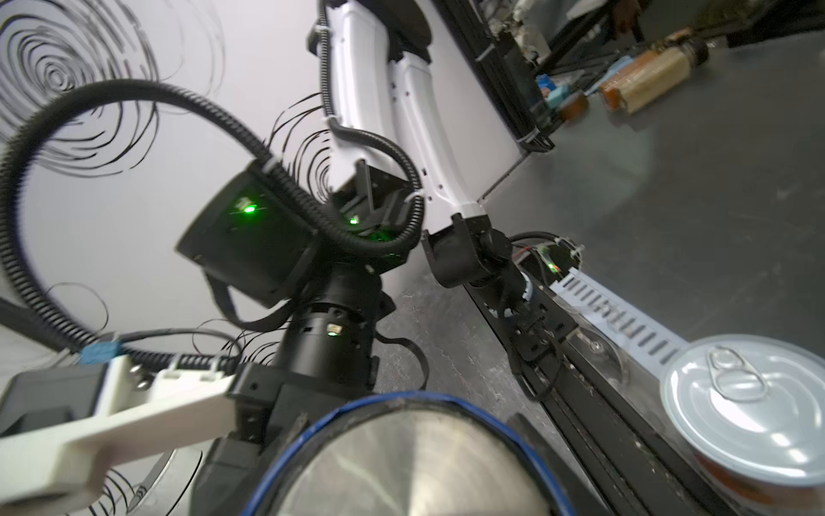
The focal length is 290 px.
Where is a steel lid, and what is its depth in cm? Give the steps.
Position in the image: (743, 388)
Opposite edges: (742, 335), (742, 474)
Apparent size = 474 - 335 = 139 px
Actual size ≈ 7.6 cm
Depth = focal length · actual size / apparent size = 290 · 7.6 / 139 = 15.9 cm
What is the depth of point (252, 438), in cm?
12.3
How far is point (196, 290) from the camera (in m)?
0.647
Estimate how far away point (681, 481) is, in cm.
20.3
